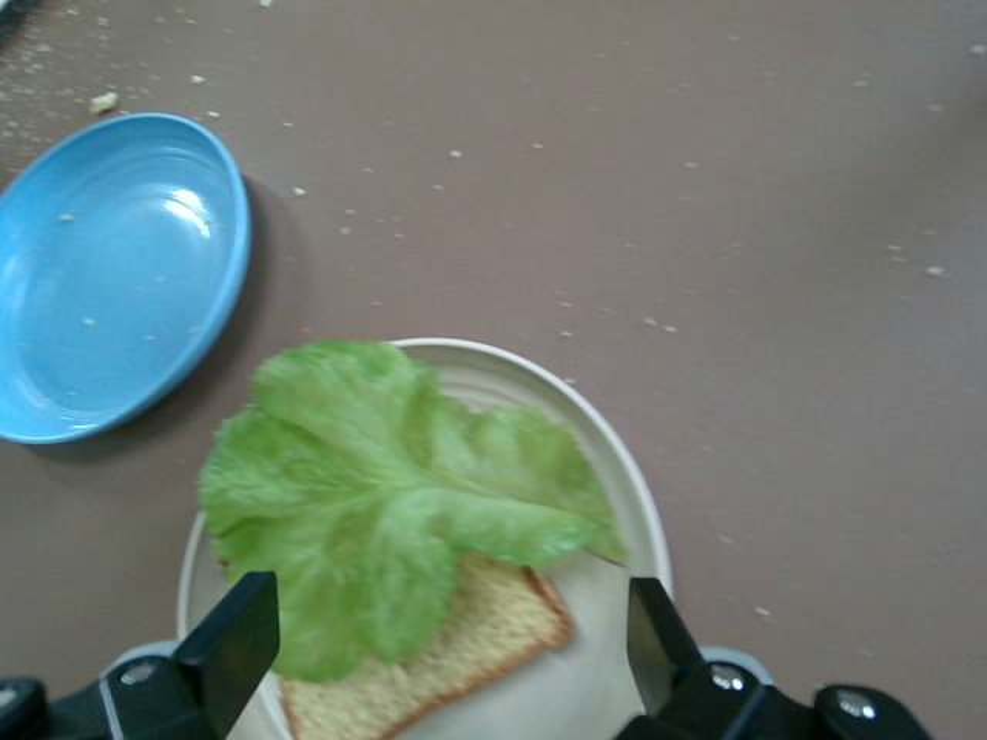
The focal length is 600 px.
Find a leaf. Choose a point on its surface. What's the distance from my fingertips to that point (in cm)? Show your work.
Where the fingertips would meet: at (458, 590), depth ≈ 16.4 cm
Leaf: at (380, 495), depth ≈ 22.2 cm
Ahead = object depth - fingertip depth = 22.2 - 16.4 = 5.8 cm
Right of the fingertips ≈ -3.3 cm
Down from the fingertips ≈ -1.4 cm
Total distance = √(ahead² + right² + down²) = √(5.8² + (-3.3)² + (-1.4)²) = 6.8 cm
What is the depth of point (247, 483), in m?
0.236
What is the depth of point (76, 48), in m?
0.444
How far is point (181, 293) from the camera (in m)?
0.333
